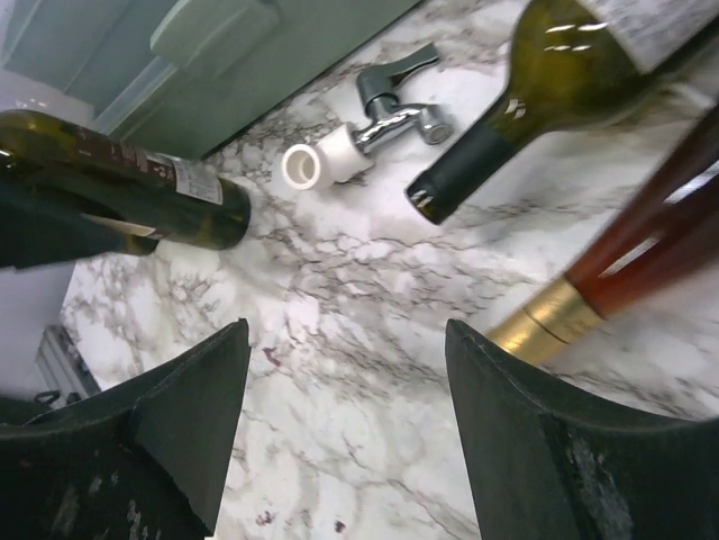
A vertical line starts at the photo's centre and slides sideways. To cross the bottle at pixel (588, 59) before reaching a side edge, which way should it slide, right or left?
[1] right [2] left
1

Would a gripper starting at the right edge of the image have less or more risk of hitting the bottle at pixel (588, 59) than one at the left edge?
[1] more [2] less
1

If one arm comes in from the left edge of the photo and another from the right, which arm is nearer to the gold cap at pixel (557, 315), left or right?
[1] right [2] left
1

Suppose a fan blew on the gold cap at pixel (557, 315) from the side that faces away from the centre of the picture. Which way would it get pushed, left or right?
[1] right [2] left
2

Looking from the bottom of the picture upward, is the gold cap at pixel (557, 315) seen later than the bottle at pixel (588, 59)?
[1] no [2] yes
1

